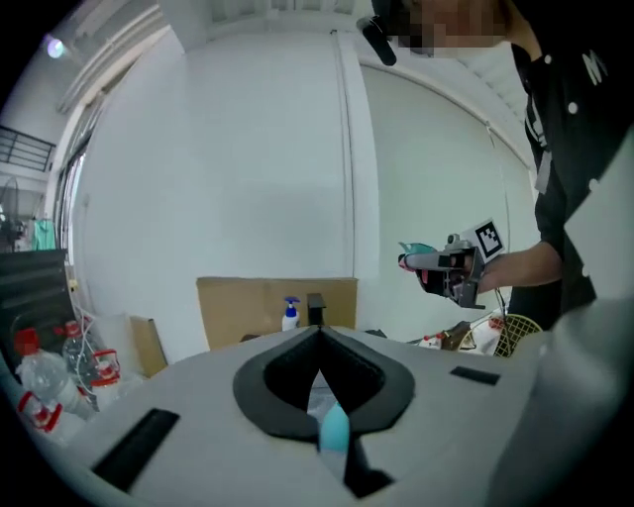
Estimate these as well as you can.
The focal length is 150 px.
Where along the depth axis is the point at column 302, row 279, counting from the camera? 52.7 cm.
What distance separates the point at column 190, row 254 from the point at column 198, row 264? 5.3 cm.
At what distance from the camera does the point at column 183, row 303 appear? 48.5 cm.
I'd like to know the distance between the point at column 182, row 189 and the point at column 183, row 303. 47.0 cm.
What distance is the point at column 263, row 305 from the camera at? 50.8 cm.
